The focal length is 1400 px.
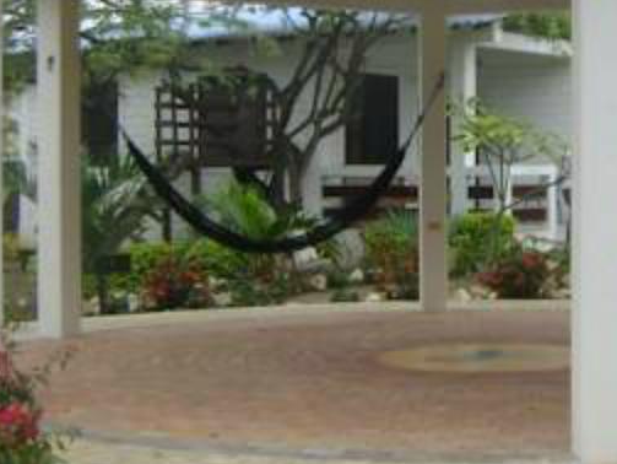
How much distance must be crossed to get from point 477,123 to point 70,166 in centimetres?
662

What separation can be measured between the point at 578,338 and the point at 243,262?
8948 millimetres

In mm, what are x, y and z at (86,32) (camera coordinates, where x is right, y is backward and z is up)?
(-2771, -18017, 2512)

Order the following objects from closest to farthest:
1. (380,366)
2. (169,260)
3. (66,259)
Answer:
(380,366) < (66,259) < (169,260)

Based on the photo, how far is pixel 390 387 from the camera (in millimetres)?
7963

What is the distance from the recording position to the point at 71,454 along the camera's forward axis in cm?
613

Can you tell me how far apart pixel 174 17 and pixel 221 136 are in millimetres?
1722

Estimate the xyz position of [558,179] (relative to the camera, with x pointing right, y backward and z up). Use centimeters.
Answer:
(330, -1829, 69)

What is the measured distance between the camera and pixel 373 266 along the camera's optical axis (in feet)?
48.7

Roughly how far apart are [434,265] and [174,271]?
244 centimetres

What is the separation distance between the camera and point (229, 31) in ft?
60.6

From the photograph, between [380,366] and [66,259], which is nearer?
[380,366]

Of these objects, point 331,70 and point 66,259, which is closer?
point 66,259

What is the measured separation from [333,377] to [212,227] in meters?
2.06

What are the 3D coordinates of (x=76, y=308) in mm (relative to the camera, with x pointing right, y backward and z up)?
(-1694, -10626, -562)

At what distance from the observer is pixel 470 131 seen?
1621 centimetres

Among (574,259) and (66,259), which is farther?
(66,259)

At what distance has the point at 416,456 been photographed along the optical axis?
5.88 meters

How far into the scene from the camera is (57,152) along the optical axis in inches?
413

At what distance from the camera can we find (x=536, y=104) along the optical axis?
804 inches

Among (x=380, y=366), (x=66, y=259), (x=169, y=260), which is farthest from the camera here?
(x=169, y=260)

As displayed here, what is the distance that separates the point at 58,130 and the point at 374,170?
28.0 ft

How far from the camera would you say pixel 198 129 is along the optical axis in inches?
705
